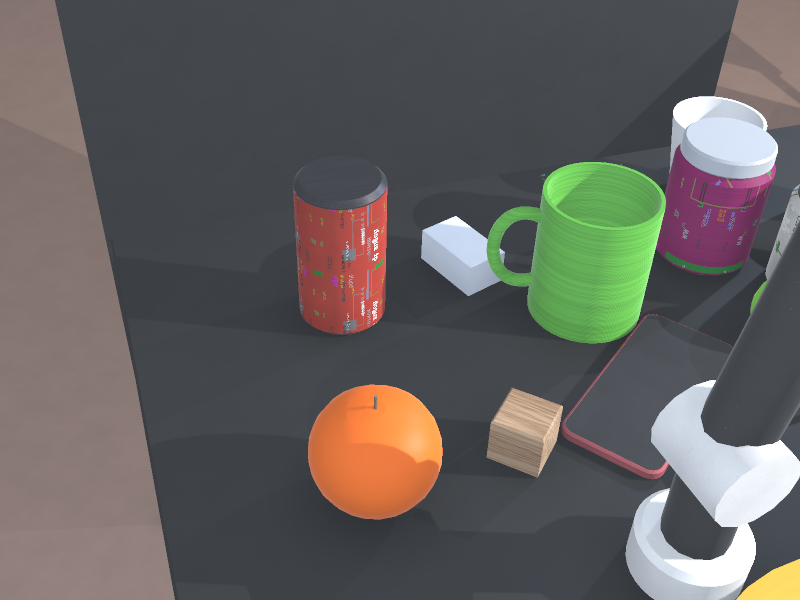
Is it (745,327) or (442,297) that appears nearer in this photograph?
(745,327)

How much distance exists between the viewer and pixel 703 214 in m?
0.76

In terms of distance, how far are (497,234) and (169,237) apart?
0.29 metres

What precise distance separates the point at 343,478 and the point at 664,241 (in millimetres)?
380

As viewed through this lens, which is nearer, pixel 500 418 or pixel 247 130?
pixel 500 418

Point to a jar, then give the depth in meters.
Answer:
(716, 195), 0.741 meters

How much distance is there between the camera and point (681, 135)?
83.0 centimetres

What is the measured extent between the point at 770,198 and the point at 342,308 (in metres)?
0.43

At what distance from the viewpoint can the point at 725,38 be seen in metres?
1.28

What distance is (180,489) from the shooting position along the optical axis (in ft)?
2.01

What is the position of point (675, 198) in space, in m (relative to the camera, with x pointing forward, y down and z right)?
(0.770, -0.081, 0.220)

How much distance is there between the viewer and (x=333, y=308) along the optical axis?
2.321 feet

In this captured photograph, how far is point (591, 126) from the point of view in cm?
130.4

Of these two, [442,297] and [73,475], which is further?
[73,475]

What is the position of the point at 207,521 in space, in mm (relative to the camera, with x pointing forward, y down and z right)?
(595, 137, -119)

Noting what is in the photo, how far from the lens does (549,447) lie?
63.2 cm

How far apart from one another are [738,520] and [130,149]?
0.82 meters

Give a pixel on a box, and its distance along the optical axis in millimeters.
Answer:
(459, 255), 760 millimeters

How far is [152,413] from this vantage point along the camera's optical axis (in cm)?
66.3
